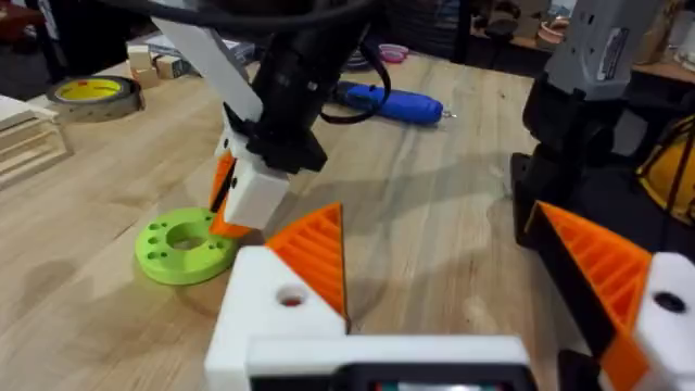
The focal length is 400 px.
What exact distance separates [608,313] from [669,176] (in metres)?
1.51

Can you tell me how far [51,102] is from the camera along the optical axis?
53.8 cm

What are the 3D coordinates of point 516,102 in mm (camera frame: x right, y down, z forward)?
(326, -184, 751)

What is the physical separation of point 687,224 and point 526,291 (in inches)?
48.90

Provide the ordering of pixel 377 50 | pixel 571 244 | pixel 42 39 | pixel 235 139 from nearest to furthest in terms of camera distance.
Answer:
pixel 571 244, pixel 235 139, pixel 377 50, pixel 42 39

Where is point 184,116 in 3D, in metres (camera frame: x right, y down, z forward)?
(-0.237, -0.122, 0.585)

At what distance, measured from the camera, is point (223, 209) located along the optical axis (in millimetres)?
337

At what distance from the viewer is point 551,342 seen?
0.33 meters

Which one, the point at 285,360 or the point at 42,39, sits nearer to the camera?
the point at 285,360

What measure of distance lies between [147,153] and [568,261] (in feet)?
1.59

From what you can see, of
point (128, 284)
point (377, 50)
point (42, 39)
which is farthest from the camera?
point (42, 39)

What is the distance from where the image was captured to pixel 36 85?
2.47 meters

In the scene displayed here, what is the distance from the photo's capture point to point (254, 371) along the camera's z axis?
0.344 ft

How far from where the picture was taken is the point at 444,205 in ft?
1.54

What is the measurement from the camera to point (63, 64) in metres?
2.40

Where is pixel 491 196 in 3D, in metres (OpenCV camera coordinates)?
(0.184, -0.004, 0.495)

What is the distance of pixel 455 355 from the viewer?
9.9 centimetres

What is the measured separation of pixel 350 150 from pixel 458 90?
337 mm

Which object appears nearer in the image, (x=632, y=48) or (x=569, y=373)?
(x=569, y=373)

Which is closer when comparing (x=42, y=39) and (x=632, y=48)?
(x=632, y=48)

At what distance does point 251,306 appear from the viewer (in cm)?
12.5

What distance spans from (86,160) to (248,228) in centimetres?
27.3

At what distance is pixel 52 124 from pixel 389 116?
0.45 m
